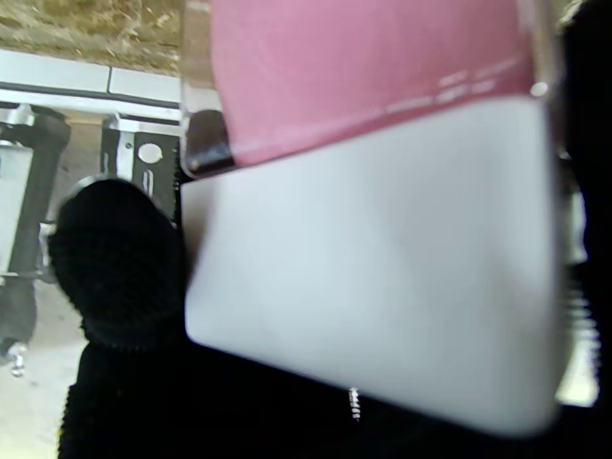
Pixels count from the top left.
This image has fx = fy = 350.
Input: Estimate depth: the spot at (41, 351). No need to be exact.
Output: 26 centimeters
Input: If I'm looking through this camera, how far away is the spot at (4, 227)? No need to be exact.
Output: 28 centimeters
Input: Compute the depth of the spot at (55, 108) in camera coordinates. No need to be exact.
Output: 31 centimeters
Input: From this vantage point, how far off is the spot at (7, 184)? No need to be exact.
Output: 29 centimeters
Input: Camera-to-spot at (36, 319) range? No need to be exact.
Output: 27 centimeters
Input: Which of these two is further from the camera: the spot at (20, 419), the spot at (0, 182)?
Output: the spot at (0, 182)
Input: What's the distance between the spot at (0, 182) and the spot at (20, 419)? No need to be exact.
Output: 19 centimeters
